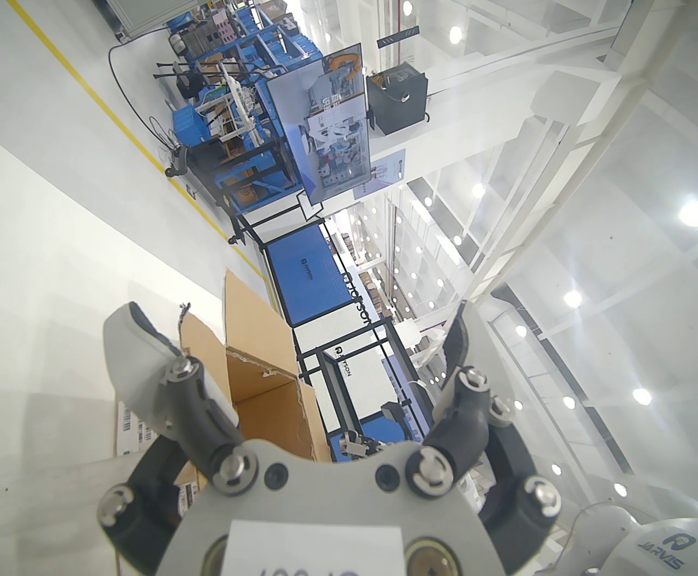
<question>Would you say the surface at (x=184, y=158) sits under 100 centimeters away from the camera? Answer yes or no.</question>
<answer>no</answer>
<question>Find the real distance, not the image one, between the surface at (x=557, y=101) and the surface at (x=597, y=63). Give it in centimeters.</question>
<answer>Roughly 77.1 centimeters.</answer>
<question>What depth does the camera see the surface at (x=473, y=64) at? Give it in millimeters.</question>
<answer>It's 3738 millimeters away.</answer>
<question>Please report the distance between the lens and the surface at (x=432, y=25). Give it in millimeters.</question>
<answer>6503 millimeters from the camera.</answer>
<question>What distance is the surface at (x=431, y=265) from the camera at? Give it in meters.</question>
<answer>Roughly 8.183 meters.</answer>
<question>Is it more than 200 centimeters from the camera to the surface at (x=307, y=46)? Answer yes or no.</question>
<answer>yes</answer>
